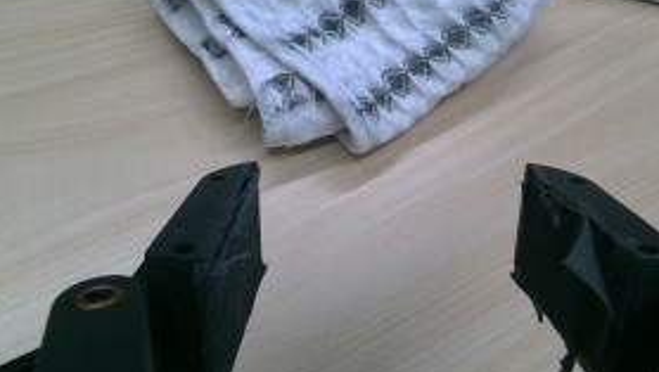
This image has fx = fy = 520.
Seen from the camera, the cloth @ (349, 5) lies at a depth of 18.8 centimetres.
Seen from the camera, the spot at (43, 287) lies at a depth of 14.4 centimetres.
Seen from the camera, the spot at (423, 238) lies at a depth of 16.3 centimetres.
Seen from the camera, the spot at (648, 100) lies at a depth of 20.9 centimetres.
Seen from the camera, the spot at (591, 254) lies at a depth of 7.9 centimetres.
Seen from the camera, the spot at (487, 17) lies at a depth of 18.9 centimetres.
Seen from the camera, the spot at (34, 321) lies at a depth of 13.9 centimetres.
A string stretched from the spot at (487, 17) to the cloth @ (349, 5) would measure 5.2 centimetres.
